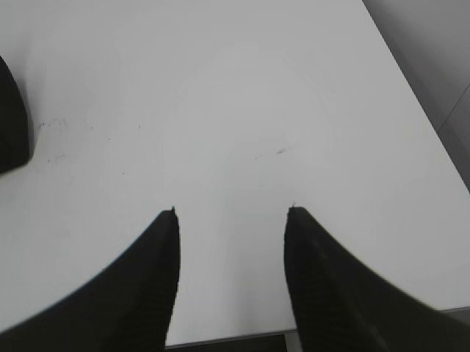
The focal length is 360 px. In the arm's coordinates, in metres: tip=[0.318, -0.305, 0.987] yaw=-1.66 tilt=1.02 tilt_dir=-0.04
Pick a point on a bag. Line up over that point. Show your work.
Bag: at (11, 118)
Going straight down, the gripper lands at: (248, 336)
Gap right in the image: about -0.249 m
Gap up in the image: about 0.218 m
Image right, in the arm's axes = (cos(yaw), sin(yaw)) = (cos(-1.66), sin(-1.66)) = (-0.089, -0.996)
Image up, in the arm's axes = (-sin(yaw), cos(yaw)) = (0.996, -0.089)
Move = gap right * image right + gap up * image up = -0.249 * (-0.089, -0.996) + 0.218 * (0.996, -0.089) = (0.239, 0.229) m
Goal = tip + move = (0.318, -0.305) + (0.239, 0.229) = (0.557, -0.076) m
Length of the move = sqrt(0.239^2 + 0.229^2) = 0.331 m
Lined up before the move (within 0.02 m)? 0.331 >= 0.02, so no
